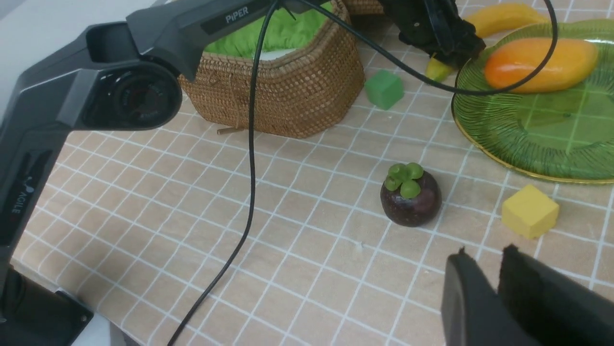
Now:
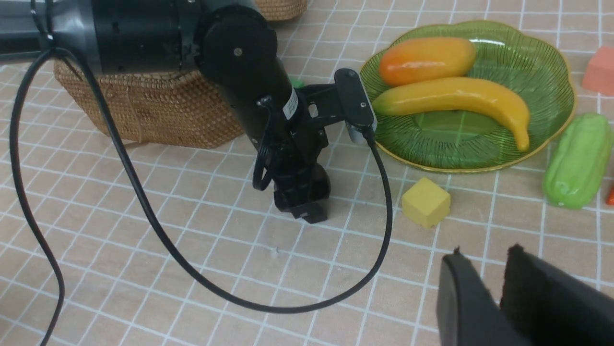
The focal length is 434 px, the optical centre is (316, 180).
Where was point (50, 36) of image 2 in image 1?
moved
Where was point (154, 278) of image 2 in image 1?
[242, 257]
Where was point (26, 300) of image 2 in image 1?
[125, 265]
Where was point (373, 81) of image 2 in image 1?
[476, 79]
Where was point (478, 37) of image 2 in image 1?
[600, 37]
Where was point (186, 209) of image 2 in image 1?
[275, 195]
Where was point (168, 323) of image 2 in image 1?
[252, 302]
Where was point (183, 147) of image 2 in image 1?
[275, 135]
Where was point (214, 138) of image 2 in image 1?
[306, 128]
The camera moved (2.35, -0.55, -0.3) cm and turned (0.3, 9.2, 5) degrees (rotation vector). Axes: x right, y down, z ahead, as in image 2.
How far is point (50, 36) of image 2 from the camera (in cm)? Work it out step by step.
Match in image 1: it moved, so can't triangulate
Depth by eye ≈ 27.4 cm
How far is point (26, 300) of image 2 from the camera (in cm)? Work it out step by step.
Match in image 1: (125, 265)
Lens distortion: small
With the camera's turn undone = (125, 265) rotated by (-0.3, -9.2, -5) degrees = (44, 296)
Disparity in x = 44 - 26 = 18 px
Pixels from centre = 44 - 316 = -272 px
Depth = (focal length * move right - pixels from centre * move ahead) / disparity = (434 * 2.35 - (-272) * (-0.3)) / 18 = (1019.9 - 81.6) / 18 = 938.3 / 18 = 52.1 cm
